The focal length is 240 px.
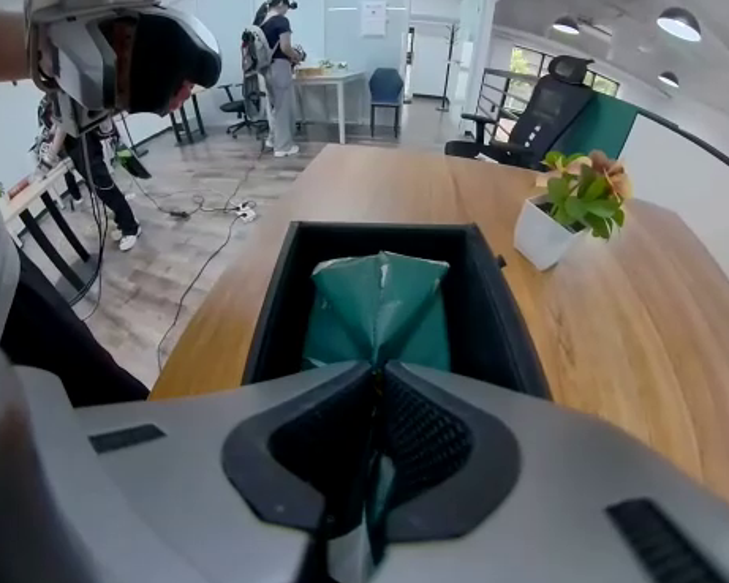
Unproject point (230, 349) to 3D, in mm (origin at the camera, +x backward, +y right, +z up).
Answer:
(-200, -118, -54)

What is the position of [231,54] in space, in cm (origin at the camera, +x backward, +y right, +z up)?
(-229.9, -217.3, 346.4)

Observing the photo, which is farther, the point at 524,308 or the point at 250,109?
the point at 250,109

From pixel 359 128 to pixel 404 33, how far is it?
1460 mm

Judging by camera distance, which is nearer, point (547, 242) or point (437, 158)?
point (547, 242)

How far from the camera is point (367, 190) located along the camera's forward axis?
346 millimetres

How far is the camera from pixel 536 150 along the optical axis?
3.217 ft

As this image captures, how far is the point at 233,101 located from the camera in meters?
2.607

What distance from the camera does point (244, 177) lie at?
199.4 centimetres

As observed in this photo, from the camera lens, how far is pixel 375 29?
1933 mm

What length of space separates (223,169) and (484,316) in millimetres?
2863

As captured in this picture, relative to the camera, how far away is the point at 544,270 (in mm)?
242

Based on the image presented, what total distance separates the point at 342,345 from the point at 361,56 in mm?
3777

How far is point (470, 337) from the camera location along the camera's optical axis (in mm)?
138

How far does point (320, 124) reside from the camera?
3.055 m

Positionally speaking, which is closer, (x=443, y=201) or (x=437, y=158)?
(x=443, y=201)

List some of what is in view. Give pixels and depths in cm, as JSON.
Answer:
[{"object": "box", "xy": [277, 304], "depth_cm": 12.2}, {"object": "tissue pack", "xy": [375, 296], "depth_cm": 11.7}]

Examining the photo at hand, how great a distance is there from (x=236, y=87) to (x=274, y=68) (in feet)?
5.692
